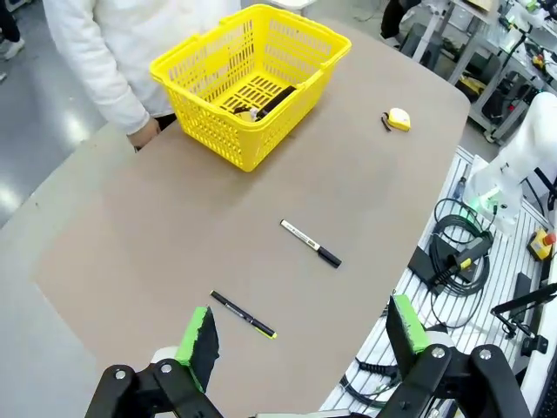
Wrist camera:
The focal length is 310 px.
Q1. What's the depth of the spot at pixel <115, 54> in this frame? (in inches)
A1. 23.0

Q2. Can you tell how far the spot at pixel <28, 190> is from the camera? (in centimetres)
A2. 147.7

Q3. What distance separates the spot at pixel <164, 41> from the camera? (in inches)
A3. 24.1

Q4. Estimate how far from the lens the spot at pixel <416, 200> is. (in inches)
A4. 26.2

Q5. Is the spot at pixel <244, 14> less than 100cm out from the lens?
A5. Yes.

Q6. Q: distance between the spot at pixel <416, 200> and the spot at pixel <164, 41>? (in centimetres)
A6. 68.8

